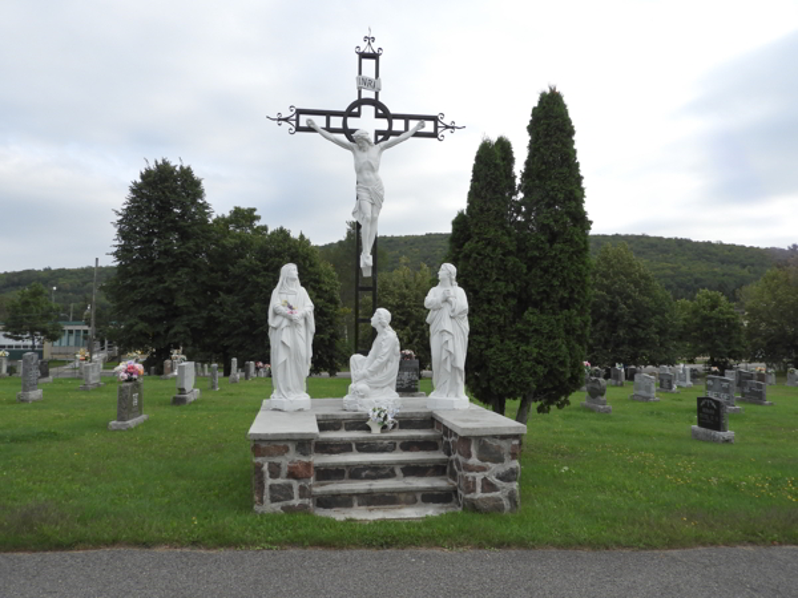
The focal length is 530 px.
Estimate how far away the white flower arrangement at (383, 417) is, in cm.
595.7
